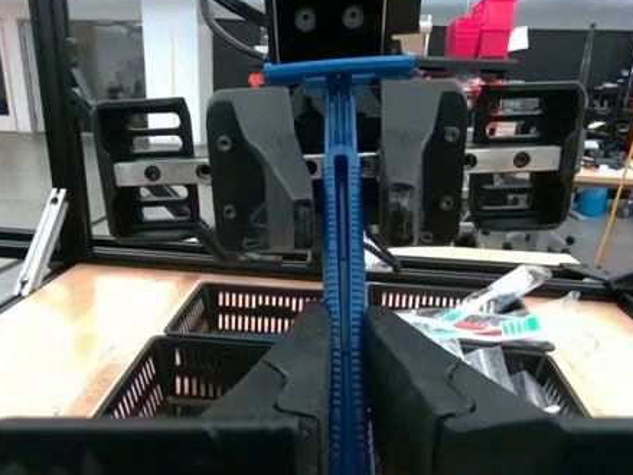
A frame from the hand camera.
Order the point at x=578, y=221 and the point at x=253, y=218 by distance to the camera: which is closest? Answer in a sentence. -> The point at x=253, y=218 is closer.
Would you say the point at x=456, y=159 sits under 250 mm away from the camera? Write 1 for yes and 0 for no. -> 1
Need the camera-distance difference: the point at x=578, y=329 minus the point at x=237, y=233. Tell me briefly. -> Close to 210 mm.
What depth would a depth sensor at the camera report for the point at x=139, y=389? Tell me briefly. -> Maybe 332 mm.
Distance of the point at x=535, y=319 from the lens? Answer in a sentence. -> That's 374 mm.
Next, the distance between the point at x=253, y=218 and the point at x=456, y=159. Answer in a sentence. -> My estimate is 73 mm.
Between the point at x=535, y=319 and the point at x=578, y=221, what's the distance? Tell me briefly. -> Around 3779 mm.
